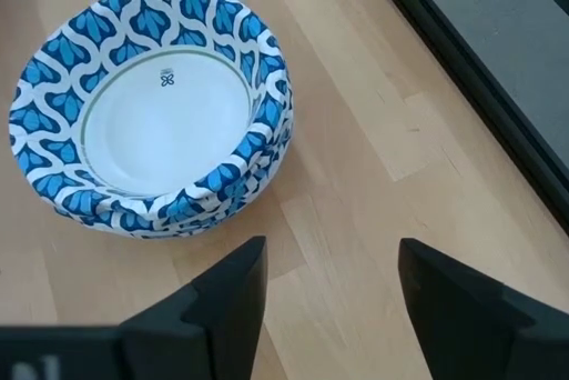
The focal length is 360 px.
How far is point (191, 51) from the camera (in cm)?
27.6
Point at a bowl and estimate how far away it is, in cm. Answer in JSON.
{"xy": [152, 118], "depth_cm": 27.7}
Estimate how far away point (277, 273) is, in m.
0.273
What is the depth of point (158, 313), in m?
0.061
